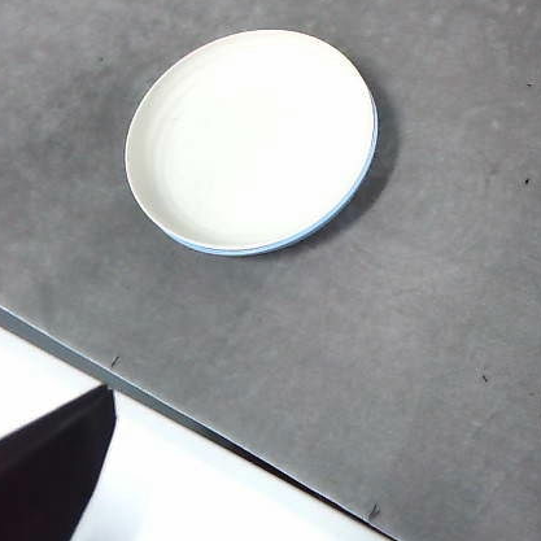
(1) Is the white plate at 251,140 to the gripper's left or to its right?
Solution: left
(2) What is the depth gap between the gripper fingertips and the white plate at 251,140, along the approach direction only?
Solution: approx. 38.7 cm
